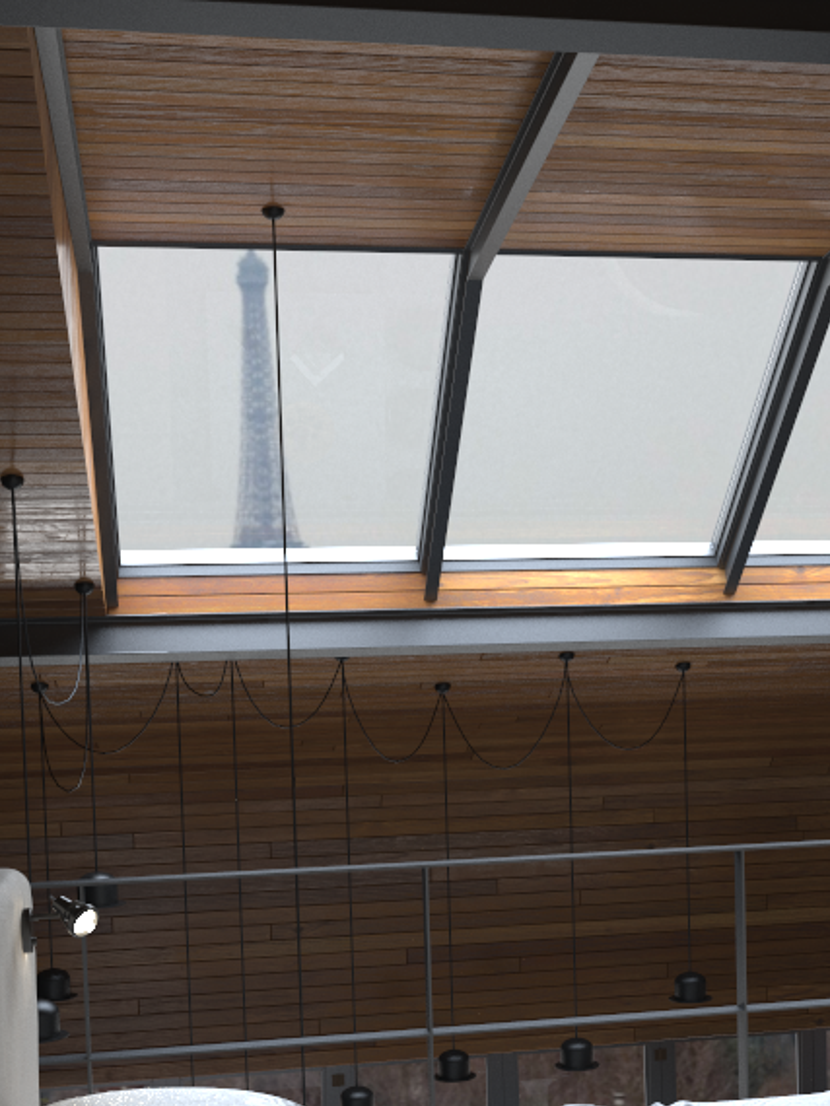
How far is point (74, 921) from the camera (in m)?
3.18
